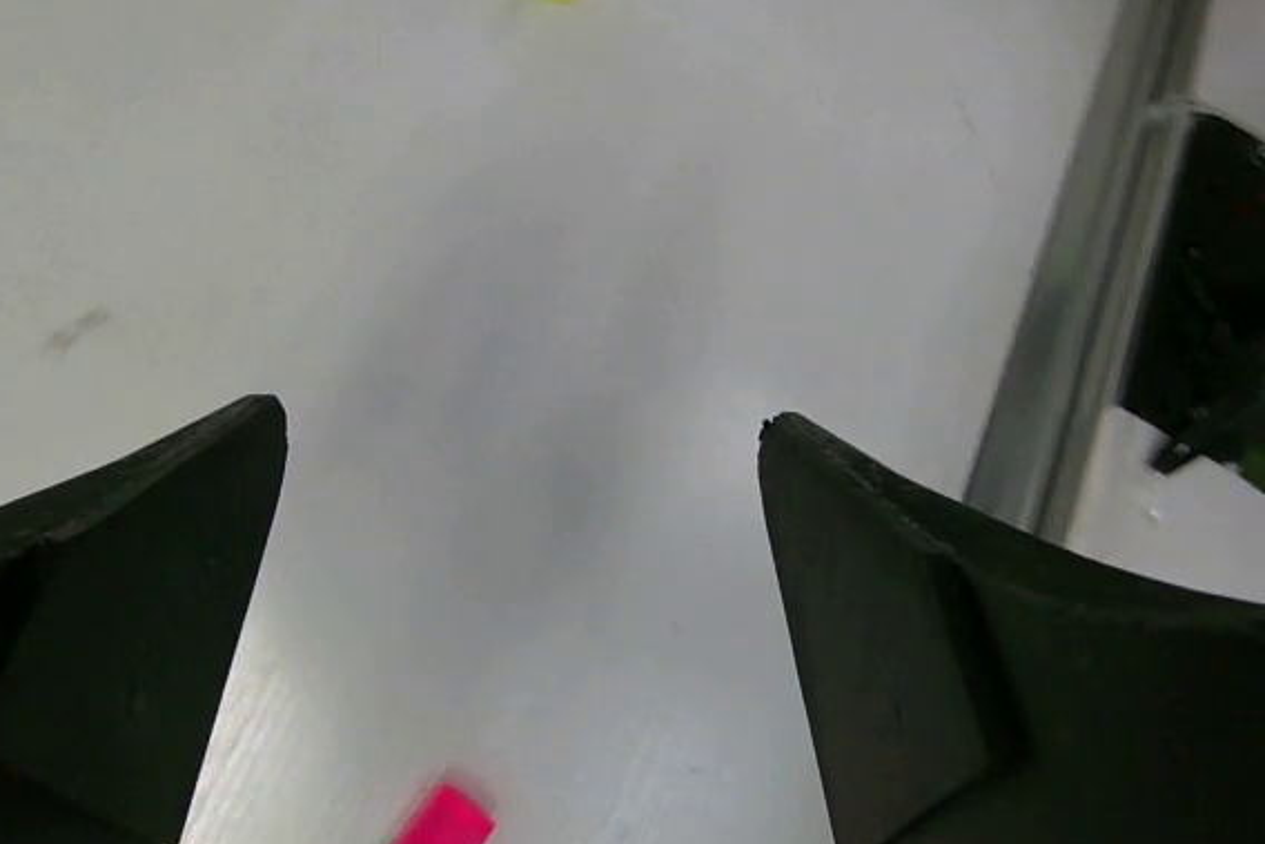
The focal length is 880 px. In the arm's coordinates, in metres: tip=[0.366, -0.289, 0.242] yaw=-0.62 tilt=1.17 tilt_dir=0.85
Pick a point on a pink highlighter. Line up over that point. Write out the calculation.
Pink highlighter: pixel (450, 820)
Spot straight below the gripper: (415, 512)
Gap right in the picture ≈ 0.018 m
Gap up in the picture ≈ -0.115 m
Picture right, in the arm's axes = (cos(yaw), sin(yaw)) = (cos(-0.62), sin(-0.62)) = (0.814, -0.581)
Picture up, in the arm's axes = (-sin(yaw), cos(yaw)) = (0.581, 0.814)
Move = gap right × picture right + gap up × picture up = 0.018 × (0.814, -0.581) + (-0.115) × (0.581, 0.814) = (-0.052, -0.104) m
Target = tip + move = (0.366, -0.289) + (-0.052, -0.104) = (0.314, -0.393) m
Distance to move = √((-0.052)² + (-0.104)²) = 0.116 m
Lined up already (within 0.02 m)? 0.116 ≥ 0.02, so no
